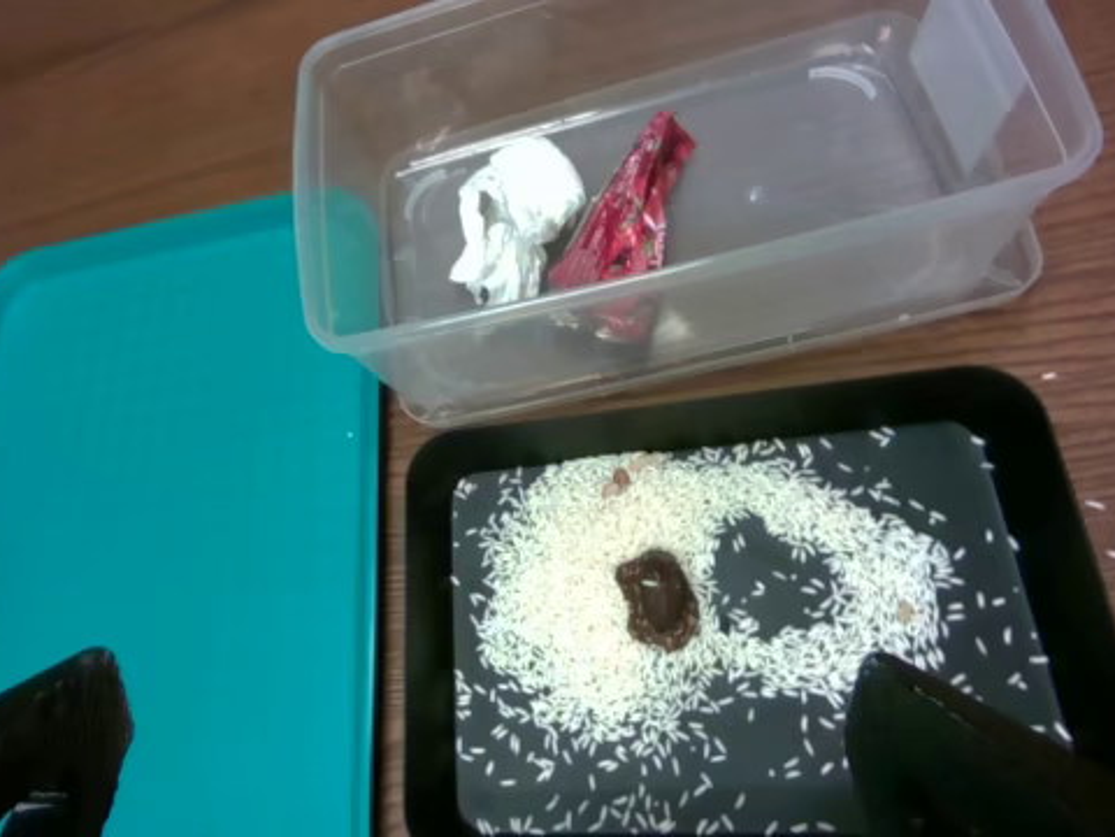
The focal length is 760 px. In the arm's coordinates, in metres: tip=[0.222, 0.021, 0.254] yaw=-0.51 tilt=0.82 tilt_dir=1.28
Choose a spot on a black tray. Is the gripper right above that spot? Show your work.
Black tray: pixel (979, 398)
Spot straight below the gripper: (624, 703)
Gap right in the picture ≈ 0.159 m
Gap up in the picture ≈ 0.121 m
Picture right, in the arm's axes = (cos(yaw), sin(yaw)) = (cos(-0.51), sin(-0.51)) = (0.873, -0.488)
Picture up, in the arm's axes = (-sin(yaw), cos(yaw)) = (0.488, 0.873)
Move = gap right × picture right + gap up × picture up = 0.159 × (0.873, -0.488) + 0.121 × (0.488, 0.873) = (0.198, 0.028) m
Goal = tip + move = (0.222, 0.021) + (0.198, 0.028) = (0.420, 0.049) m
Distance to move = √(0.198² + 0.028²) = 0.200 m
Lined up (within 0.02 m)? 0.200 ≥ 0.02, so no
